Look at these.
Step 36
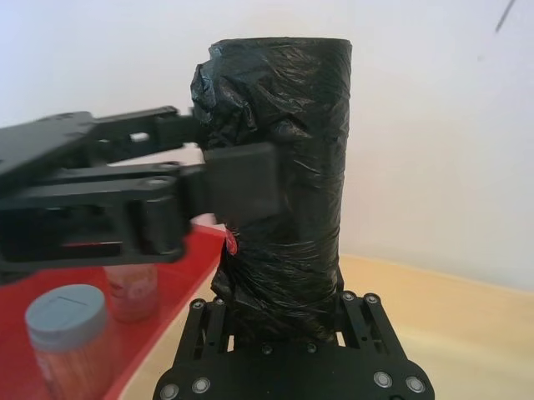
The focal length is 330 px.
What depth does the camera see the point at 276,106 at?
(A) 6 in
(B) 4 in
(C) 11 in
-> B
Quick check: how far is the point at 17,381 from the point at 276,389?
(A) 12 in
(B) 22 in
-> A
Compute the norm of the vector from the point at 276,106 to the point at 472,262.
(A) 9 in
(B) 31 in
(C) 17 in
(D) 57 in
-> C
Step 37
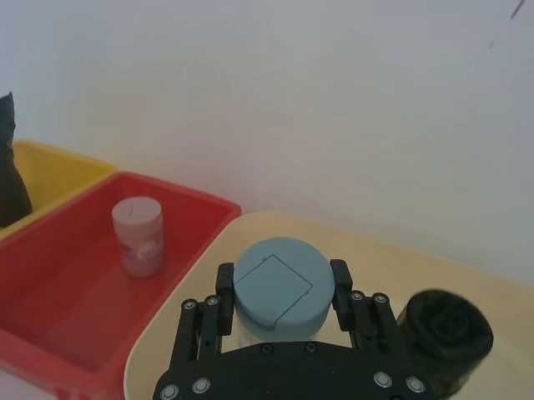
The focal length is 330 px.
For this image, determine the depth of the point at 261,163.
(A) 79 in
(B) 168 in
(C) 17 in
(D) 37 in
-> C
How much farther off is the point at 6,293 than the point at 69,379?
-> 4 in.
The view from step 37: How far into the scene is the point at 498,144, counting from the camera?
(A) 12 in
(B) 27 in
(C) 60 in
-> A
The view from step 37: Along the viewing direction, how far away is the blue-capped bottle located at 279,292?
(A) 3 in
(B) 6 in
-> B
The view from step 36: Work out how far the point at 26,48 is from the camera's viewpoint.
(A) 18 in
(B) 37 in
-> A
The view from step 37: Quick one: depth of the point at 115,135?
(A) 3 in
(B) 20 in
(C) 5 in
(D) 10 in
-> B
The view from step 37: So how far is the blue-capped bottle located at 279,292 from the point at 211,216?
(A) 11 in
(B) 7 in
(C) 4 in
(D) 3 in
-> A
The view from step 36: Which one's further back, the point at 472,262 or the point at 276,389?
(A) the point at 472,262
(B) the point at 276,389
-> A
